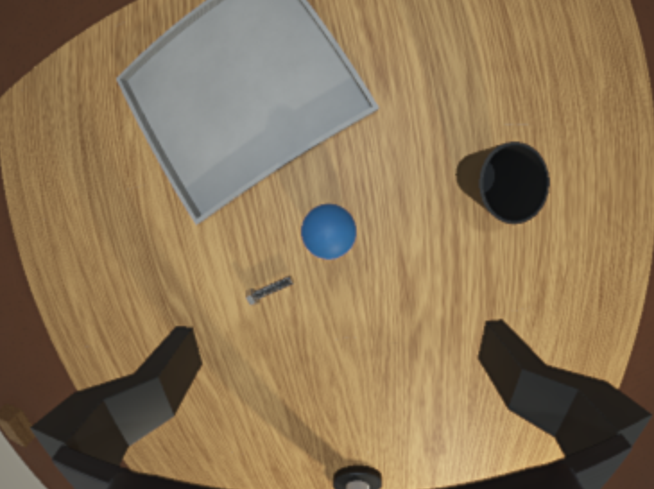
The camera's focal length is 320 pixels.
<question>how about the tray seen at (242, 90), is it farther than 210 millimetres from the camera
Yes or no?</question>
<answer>yes</answer>
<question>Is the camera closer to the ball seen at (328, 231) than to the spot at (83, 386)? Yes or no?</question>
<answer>yes</answer>
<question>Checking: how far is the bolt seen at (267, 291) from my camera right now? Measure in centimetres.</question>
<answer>36.7 centimetres</answer>
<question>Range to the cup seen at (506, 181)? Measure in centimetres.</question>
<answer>29.7 centimetres</answer>
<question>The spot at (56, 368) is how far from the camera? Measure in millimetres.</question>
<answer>1363 millimetres</answer>
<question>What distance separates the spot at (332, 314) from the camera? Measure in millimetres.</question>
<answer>384 millimetres</answer>
